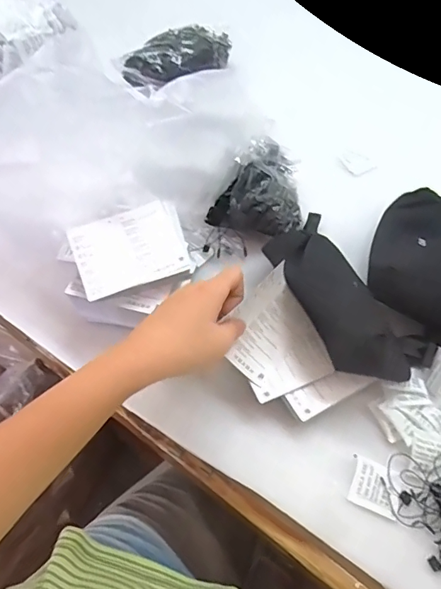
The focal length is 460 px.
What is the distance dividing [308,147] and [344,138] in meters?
0.066

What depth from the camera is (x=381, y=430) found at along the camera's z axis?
42.2 centimetres

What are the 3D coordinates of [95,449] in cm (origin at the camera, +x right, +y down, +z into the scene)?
(-25.4, 31.6, 94.1)

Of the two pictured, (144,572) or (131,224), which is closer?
(144,572)

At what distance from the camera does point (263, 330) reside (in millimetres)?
434

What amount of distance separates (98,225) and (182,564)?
13.35 inches

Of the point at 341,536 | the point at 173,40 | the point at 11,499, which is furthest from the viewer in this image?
the point at 173,40

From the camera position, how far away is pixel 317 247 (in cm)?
47.2

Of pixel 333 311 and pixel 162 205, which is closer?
pixel 333 311

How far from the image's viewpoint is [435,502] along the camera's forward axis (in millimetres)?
389

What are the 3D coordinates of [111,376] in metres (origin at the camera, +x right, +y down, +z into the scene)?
(-0.077, 0.058, 0.328)

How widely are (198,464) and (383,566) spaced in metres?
0.171

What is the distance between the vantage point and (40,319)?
0.561 metres

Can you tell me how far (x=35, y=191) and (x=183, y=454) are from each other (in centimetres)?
31.7

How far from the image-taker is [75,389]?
0.322 m

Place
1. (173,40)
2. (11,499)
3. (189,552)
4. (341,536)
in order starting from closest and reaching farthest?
(11,499)
(341,536)
(189,552)
(173,40)

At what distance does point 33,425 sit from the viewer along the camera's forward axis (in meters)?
0.316

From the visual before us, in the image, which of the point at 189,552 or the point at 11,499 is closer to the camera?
the point at 11,499

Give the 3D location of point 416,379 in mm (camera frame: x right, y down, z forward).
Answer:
(185, 80, 437)

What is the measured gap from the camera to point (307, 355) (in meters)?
0.438

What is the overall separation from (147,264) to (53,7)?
44.6 cm

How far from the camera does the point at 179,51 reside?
0.646 meters

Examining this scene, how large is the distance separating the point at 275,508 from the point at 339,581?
0.236 feet
